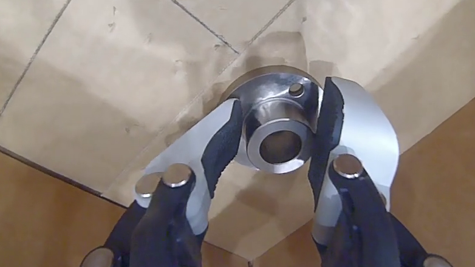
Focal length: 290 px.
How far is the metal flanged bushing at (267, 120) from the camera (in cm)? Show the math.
Physical span ≈ 4.5 cm
Edge pixels: (259, 169), (277, 66)
Apparent span = √((277 - 259)² + (169 - 66)²) = 105 px
Depth = focal length · physical span / apparent span = 290 · 4.5 / 105 = 12.4 cm
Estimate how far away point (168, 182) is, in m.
0.084
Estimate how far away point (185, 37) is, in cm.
11.3
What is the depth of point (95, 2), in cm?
10.3
